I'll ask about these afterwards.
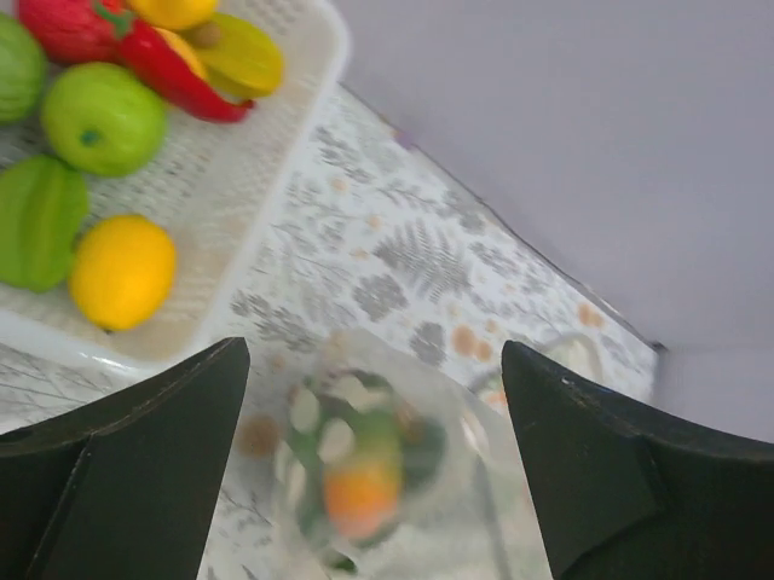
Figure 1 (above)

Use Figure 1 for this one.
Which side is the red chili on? left
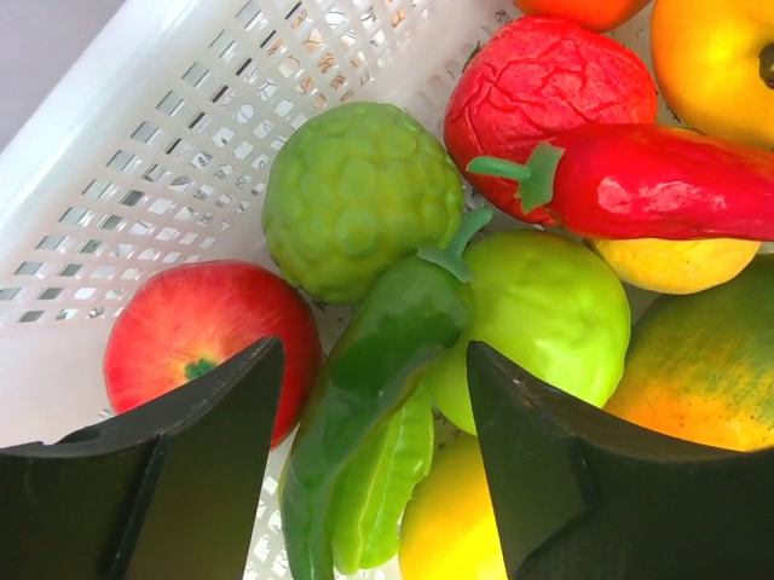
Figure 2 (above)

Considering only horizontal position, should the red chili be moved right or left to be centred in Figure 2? left
